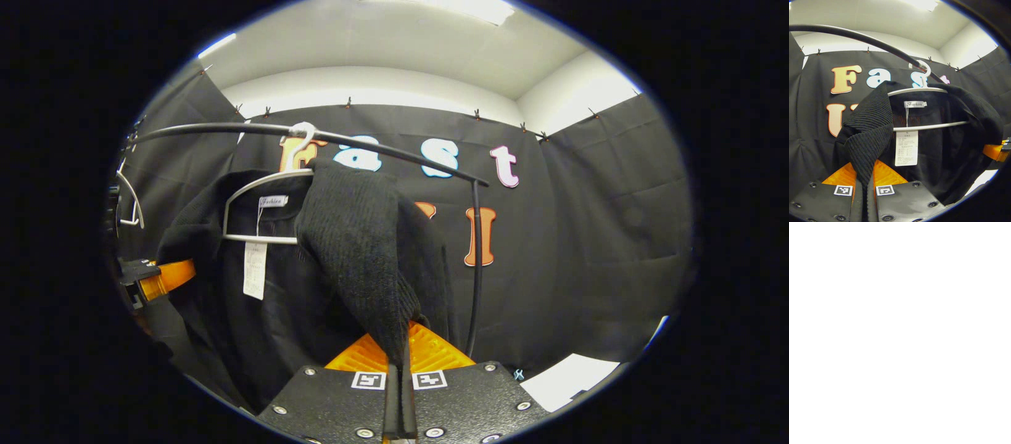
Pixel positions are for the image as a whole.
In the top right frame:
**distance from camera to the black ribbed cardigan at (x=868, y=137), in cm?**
Depth: 10.9 cm.

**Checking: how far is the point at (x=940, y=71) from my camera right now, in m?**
Looks like 1.019 m.

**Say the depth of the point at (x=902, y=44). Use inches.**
Looks like 69.5 in.

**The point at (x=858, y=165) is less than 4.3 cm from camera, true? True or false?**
false

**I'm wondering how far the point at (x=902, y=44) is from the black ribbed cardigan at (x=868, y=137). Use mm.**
Looks like 2292 mm.

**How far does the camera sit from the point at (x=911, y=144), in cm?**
About 21.1 cm from the camera.

